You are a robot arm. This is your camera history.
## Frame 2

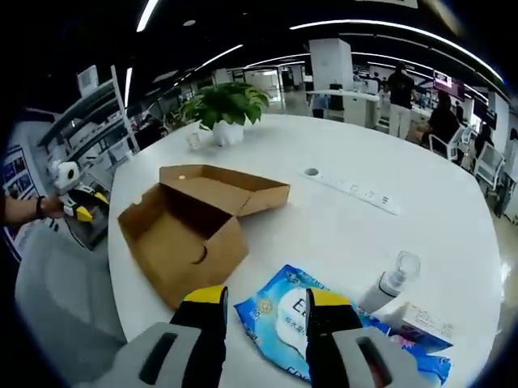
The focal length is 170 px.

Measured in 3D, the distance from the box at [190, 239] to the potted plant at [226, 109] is 20.2 in.
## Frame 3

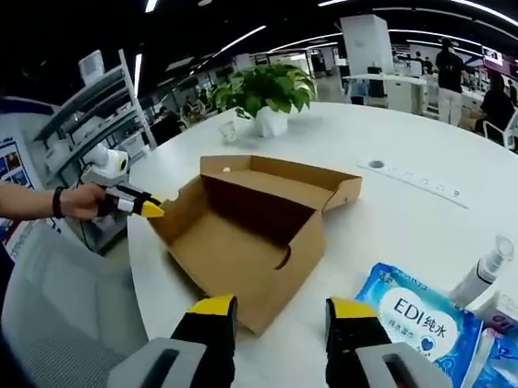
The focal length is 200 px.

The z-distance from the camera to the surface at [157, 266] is 13.7 in.
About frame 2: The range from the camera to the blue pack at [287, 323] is 6.3 in.
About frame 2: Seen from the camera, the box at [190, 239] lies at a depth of 13.1 in.
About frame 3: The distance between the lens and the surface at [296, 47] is 190.5 in.
